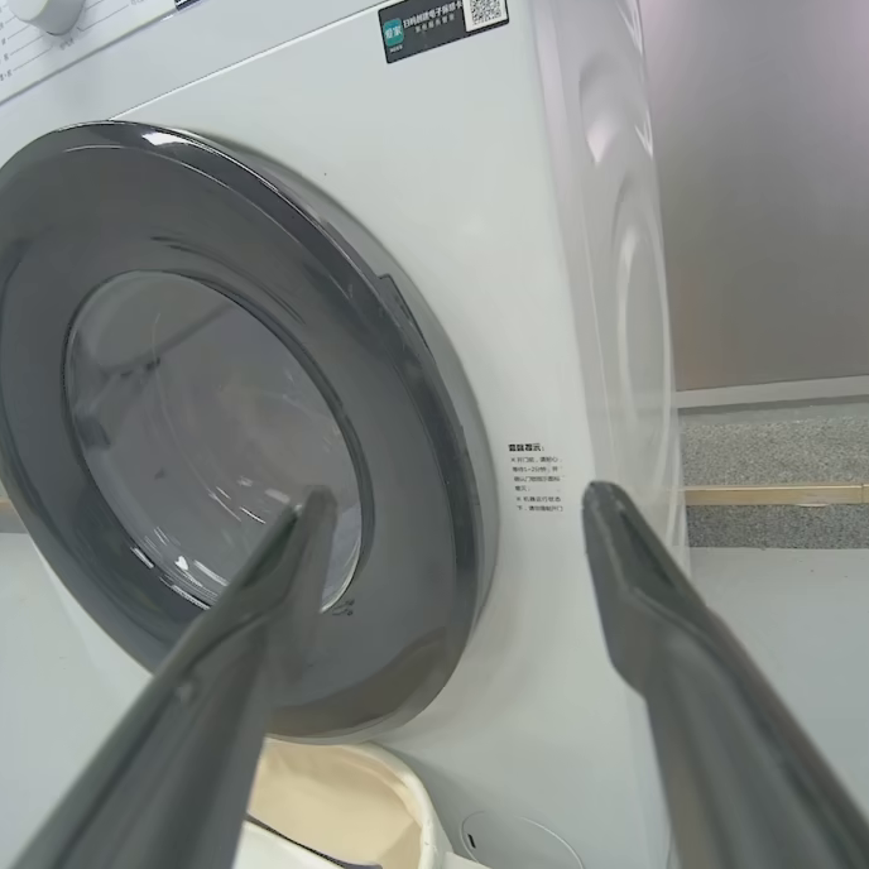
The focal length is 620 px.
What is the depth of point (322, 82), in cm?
35.5
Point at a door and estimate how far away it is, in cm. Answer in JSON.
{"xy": [413, 491], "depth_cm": 38.4}
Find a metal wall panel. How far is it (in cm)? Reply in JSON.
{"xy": [792, 149], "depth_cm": 103.1}
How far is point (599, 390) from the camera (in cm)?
39.5
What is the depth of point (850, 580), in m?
0.896
